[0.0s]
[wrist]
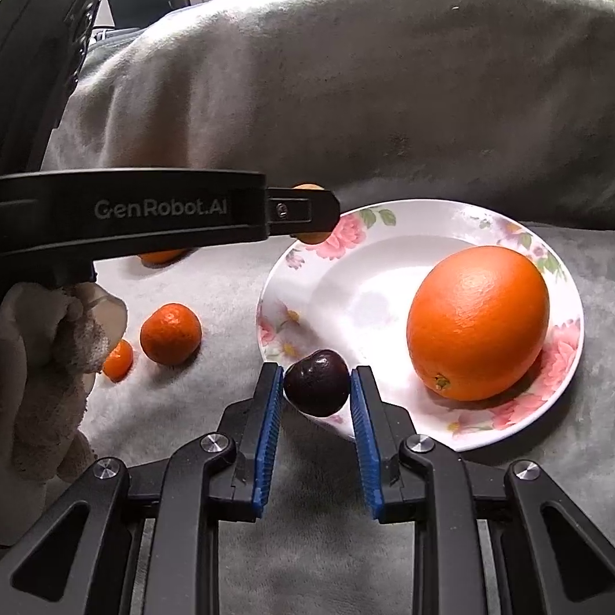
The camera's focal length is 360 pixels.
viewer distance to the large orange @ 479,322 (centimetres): 13
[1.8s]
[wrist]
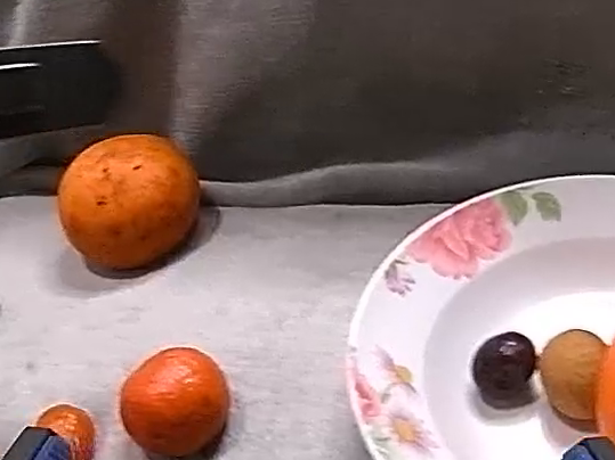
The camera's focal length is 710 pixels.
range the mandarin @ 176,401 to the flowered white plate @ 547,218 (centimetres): 16
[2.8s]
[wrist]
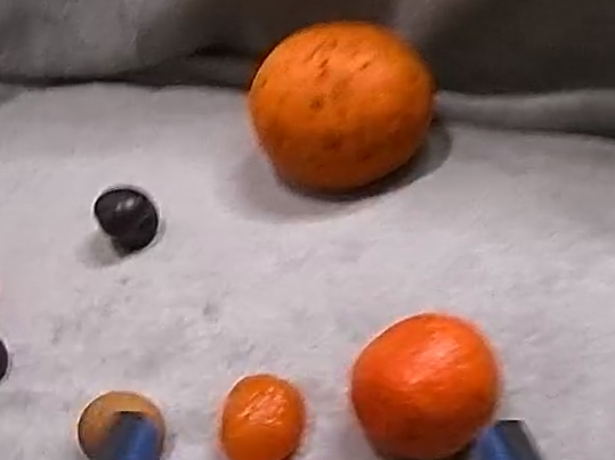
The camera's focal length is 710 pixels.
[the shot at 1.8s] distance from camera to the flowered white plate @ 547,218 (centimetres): 28
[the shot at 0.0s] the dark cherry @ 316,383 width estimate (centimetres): 2
